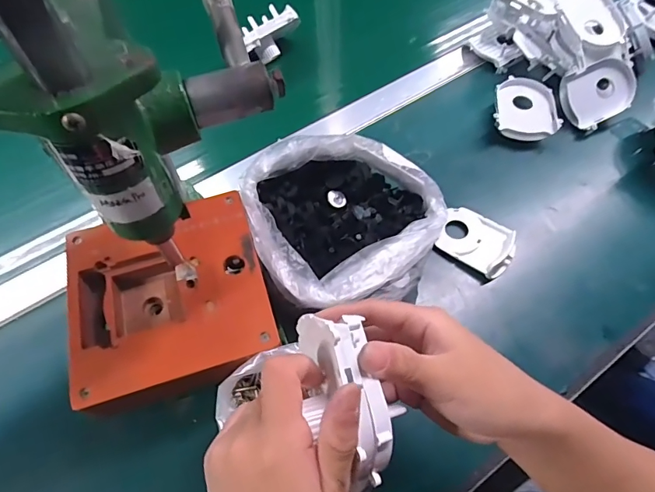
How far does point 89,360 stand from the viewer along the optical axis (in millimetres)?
321

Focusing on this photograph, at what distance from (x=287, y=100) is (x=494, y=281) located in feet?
2.677

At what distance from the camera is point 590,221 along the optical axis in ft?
1.495

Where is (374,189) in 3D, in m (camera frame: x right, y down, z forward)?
(0.050, -0.060, 0.466)

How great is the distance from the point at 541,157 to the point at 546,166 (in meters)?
0.015

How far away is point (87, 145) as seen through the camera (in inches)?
7.49

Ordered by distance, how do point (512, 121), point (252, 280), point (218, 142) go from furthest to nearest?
point (218, 142) → point (512, 121) → point (252, 280)

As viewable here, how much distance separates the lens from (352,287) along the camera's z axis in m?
0.367

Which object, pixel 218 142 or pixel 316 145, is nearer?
pixel 316 145

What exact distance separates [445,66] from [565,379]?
1.325ft

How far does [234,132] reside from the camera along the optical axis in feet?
3.675

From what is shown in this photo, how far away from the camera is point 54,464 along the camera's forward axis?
35.2cm

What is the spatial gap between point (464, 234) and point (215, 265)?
24.8 centimetres

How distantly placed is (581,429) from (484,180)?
0.296 meters

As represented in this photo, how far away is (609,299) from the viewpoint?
0.417 m

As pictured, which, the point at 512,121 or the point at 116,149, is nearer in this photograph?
the point at 116,149

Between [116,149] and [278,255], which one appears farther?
[278,255]

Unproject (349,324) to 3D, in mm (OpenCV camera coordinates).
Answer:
(12, 41, 228)

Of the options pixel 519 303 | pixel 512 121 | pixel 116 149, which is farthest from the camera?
pixel 512 121

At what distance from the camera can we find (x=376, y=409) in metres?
0.217

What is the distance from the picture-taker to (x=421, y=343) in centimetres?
25.5

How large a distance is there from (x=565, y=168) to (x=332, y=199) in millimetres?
276

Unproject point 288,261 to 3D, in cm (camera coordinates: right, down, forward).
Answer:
(-3.3, 1.4, 37.5)
